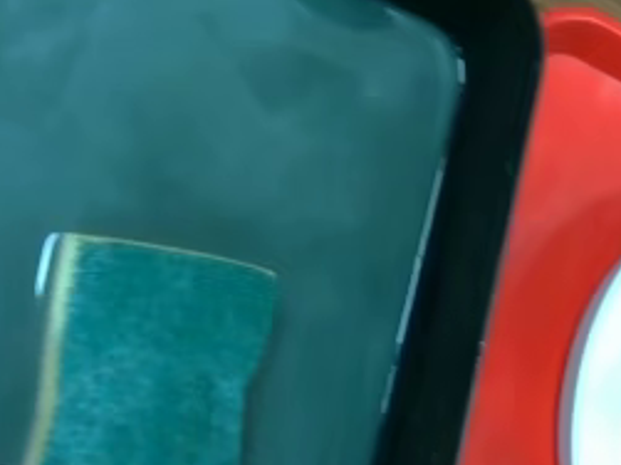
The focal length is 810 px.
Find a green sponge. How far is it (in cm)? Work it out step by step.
Position in the image: (147, 416)
Edge pixels: (41, 416), (240, 441)
Apparent span = sqrt((240 - 41)**2 + (441 - 416)**2) = 201 px
Real span ~ 5.1 cm
Depth = focal length * real span / apparent span = 810 * 5.1 / 201 = 20.6 cm
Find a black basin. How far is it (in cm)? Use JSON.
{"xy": [258, 75], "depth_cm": 25.4}
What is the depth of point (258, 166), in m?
0.252
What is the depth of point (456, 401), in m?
0.246
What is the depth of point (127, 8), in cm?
23.5
